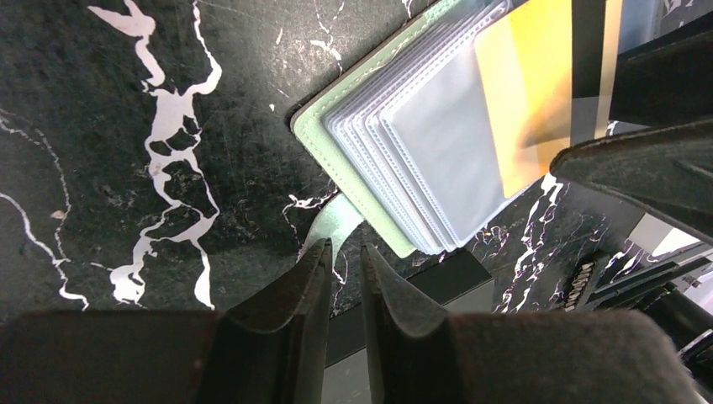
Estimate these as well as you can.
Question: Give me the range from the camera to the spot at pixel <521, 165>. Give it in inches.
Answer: 6.2 inches.

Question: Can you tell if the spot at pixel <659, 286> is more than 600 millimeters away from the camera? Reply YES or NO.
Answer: NO.

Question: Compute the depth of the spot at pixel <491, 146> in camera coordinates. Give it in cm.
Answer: 14.4 centimeters.

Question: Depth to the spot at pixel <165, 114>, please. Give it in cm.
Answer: 10.8 centimeters.

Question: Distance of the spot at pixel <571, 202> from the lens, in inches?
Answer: 9.4 inches.

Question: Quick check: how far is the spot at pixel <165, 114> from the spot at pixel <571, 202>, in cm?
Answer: 24.2 centimeters.

